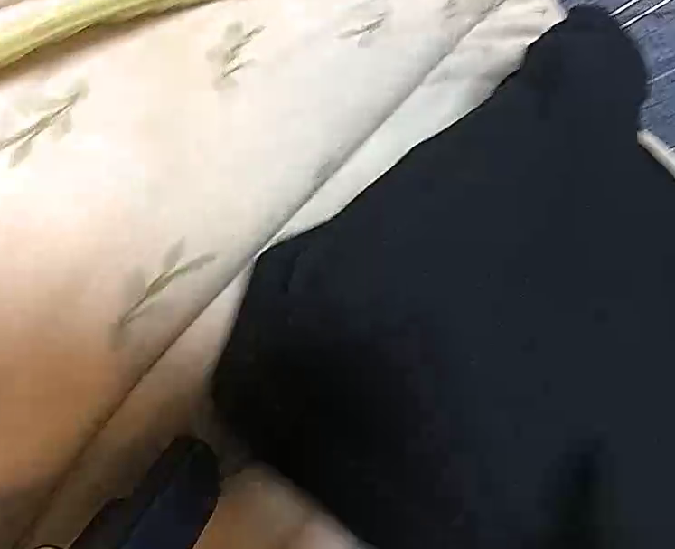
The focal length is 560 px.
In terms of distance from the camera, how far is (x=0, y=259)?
96 millimetres

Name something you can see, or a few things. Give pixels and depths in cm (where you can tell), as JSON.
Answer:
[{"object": "cream quilt", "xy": [121, 143], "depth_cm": 11.8}, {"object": "dark garment", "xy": [519, 360]}]

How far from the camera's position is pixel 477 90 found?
22.7 cm

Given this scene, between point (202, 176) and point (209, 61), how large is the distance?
33 millimetres

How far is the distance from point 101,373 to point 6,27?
7.4 centimetres

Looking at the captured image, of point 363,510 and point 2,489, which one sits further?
point 363,510

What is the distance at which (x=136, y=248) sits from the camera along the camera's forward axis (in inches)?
4.54

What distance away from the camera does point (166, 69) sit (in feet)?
0.421

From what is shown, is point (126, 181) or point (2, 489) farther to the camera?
point (126, 181)

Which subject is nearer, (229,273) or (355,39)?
(229,273)

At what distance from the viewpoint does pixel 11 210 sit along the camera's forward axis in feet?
0.326

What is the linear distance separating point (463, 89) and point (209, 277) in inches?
5.74

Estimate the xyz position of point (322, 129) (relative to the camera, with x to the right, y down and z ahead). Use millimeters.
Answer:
(-5, -40, 153)

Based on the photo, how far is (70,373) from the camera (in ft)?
0.332

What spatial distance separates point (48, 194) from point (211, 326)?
4.7 centimetres

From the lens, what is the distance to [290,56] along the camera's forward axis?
5.99 inches

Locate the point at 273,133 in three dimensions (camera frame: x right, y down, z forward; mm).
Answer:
(-18, -37, 143)

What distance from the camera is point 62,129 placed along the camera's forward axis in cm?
10.9
